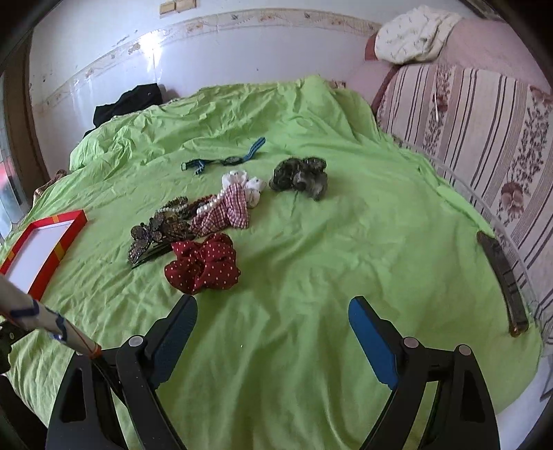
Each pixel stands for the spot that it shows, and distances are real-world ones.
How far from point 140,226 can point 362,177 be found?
38.0 cm

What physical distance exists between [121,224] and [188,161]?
0.750 feet

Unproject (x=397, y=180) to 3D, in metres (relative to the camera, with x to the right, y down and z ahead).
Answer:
(0.243, -0.113, 0.350)

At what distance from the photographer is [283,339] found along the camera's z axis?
16.2cm

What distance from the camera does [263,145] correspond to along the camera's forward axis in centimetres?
51.1

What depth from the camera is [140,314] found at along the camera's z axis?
0.596 ft

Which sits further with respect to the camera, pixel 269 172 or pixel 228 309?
pixel 269 172

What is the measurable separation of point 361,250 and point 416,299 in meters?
0.089

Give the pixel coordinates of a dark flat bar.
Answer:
(501, 277)

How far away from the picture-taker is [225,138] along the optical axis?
52.8 cm

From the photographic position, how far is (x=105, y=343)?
0.481ft

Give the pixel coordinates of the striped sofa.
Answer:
(484, 114)

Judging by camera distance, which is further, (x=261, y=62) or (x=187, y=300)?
(x=261, y=62)

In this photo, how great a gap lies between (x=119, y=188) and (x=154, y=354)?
0.532 meters

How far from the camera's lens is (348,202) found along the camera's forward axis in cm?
31.3

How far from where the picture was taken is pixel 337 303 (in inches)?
7.32

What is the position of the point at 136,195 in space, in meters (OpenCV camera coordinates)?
(-0.300, -0.096, 0.389)

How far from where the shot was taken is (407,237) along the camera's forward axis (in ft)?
0.806

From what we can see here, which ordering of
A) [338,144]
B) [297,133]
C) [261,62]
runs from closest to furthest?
[338,144] < [297,133] < [261,62]
